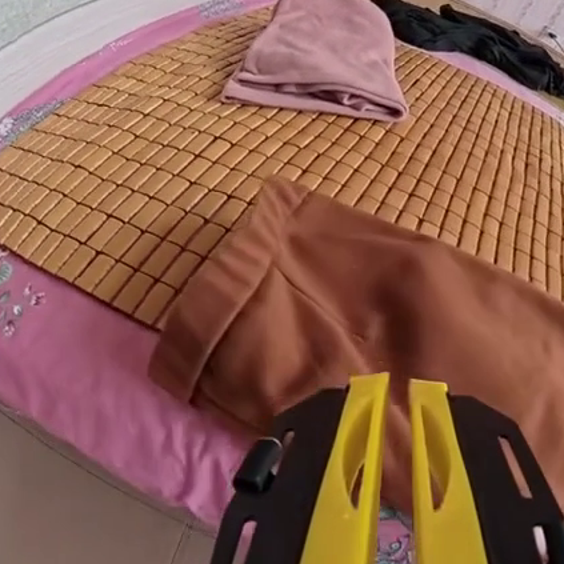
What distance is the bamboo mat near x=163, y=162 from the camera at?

41.7 centimetres

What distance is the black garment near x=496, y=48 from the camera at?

77.7 centimetres

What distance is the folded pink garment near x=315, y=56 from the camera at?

50.7 centimetres

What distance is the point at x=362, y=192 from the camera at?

40.9 centimetres

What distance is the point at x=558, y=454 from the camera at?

23.2 centimetres

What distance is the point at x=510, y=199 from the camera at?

44.4 centimetres

